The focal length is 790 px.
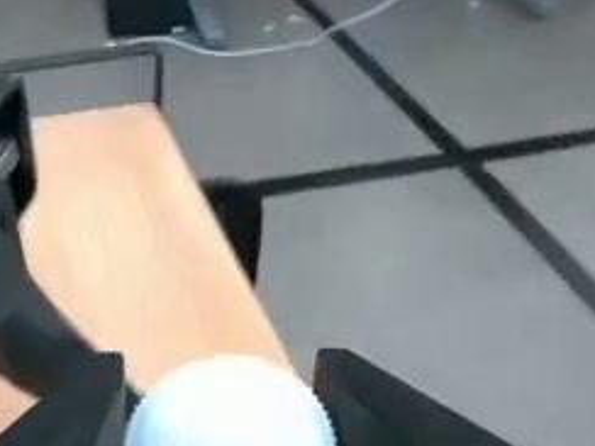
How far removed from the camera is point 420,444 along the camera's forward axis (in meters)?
0.078

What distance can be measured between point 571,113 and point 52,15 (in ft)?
5.516

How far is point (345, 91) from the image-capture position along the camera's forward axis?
8.015 ft

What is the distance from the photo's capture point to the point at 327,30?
2730 mm

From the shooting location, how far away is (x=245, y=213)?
54.6cm

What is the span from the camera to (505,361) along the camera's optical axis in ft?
5.513

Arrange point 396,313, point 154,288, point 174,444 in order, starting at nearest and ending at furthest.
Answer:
point 174,444 < point 154,288 < point 396,313

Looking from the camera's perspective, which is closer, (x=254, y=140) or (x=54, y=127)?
(x=54, y=127)

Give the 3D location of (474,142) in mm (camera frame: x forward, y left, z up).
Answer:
(2290, -464, 218)

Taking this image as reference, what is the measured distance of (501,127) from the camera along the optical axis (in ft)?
7.779

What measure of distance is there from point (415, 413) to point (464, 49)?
274.6 centimetres

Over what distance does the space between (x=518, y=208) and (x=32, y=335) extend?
199.7 centimetres

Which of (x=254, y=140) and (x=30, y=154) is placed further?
(x=254, y=140)

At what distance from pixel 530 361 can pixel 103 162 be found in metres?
1.464

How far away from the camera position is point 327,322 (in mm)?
1696

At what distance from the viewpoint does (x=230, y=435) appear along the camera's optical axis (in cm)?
8.9

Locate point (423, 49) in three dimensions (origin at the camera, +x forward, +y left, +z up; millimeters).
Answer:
(2697, -387, 560)

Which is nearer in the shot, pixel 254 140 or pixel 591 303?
pixel 591 303

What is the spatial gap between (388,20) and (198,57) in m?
0.713

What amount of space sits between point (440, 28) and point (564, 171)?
2.712 feet

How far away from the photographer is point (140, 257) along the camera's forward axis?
1.060 feet

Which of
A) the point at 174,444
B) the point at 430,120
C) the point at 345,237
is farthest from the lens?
the point at 430,120

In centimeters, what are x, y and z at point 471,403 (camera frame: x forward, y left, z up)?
(158.3, -32.1, -34.5)
